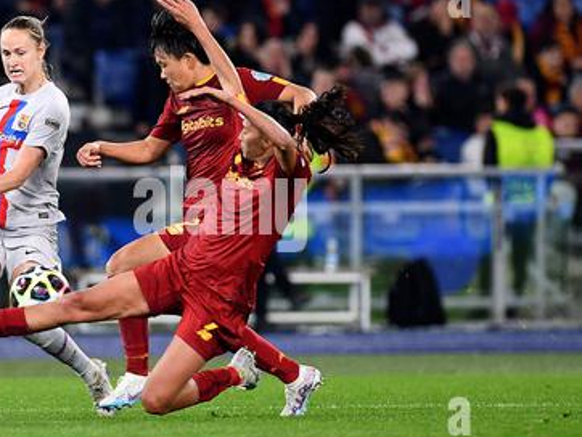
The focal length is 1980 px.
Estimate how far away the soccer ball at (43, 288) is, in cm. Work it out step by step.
Edges: (9, 299), (69, 283)
Real size ≈ 35.5 cm
Size in pixels = sqrt((69 - 9)^2 + (299 - 283)^2) = 62 px
Distance = focal length * real size / size in pixels = 1980 * 35.5 / 62 = 1133.7 cm
